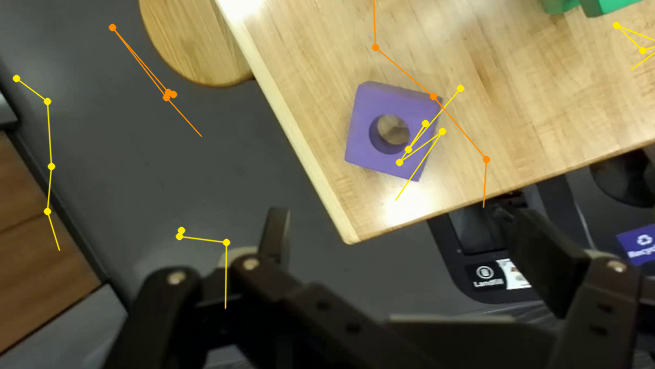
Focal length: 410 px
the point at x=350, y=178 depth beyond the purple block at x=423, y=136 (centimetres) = 8.3
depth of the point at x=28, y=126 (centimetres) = 214.1
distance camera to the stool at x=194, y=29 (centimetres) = 83.5
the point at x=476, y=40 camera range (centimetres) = 36.1
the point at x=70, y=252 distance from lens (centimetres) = 205.3
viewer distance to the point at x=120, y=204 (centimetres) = 209.7
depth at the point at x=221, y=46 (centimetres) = 82.3
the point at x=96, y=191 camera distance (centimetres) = 212.9
